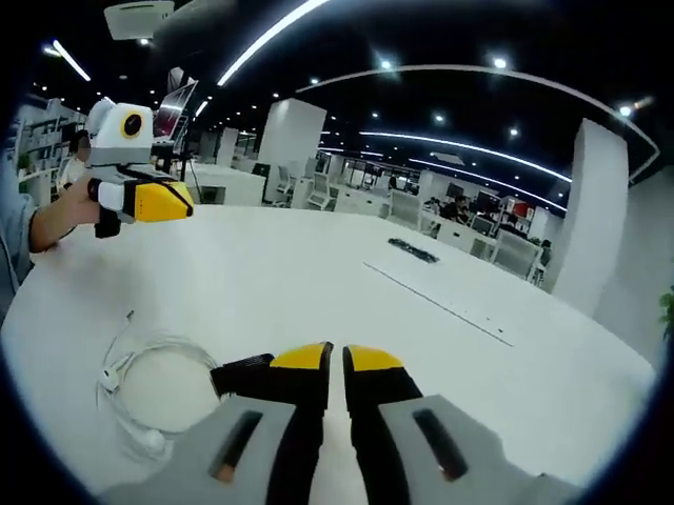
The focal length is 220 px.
[INFO] distance camera to point column 265, row 105 (mm): 4504
[INFO] camera-to-point column 248, row 362 distance (mm): 149
[INFO] more remote of point column 439, row 344 and point column 338, row 208: point column 338, row 208
[INFO] Euclidean distance point column 428, row 230 to point column 248, row 362 (mm): 2573
